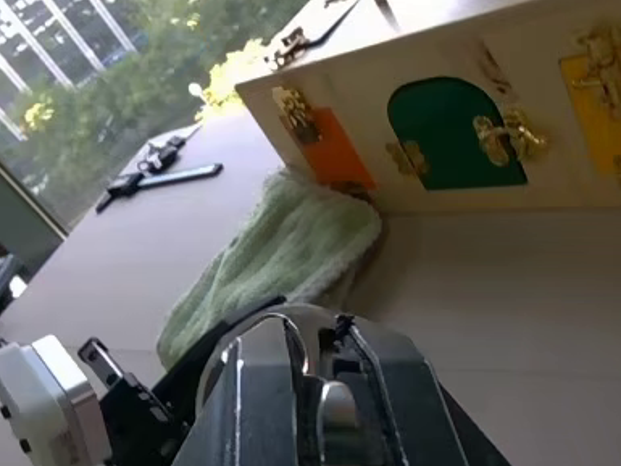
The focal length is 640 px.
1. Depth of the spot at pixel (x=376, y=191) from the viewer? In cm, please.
43 centimeters.
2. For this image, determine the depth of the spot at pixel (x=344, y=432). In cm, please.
7 centimeters.
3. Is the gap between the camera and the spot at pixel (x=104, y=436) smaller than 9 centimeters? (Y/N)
N.
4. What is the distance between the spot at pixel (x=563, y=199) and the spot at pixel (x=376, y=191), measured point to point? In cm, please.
12 centimeters.
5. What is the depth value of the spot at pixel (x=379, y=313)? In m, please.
0.39 meters.
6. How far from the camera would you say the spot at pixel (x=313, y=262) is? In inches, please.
16 inches.
